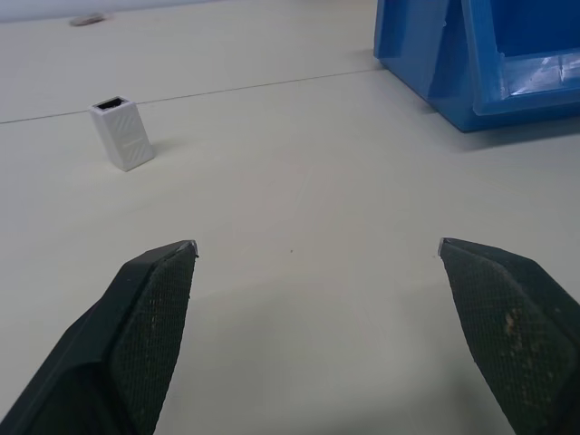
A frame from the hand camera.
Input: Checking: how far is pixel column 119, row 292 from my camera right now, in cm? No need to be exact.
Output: 7 centimeters
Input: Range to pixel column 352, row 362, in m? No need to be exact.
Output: 0.11 meters
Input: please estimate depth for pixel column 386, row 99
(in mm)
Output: 257 millimeters
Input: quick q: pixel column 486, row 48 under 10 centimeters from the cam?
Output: Nope
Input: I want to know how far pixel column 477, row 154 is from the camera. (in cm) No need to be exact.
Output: 20 centimeters
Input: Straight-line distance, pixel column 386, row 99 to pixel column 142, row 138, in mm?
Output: 168 millimeters
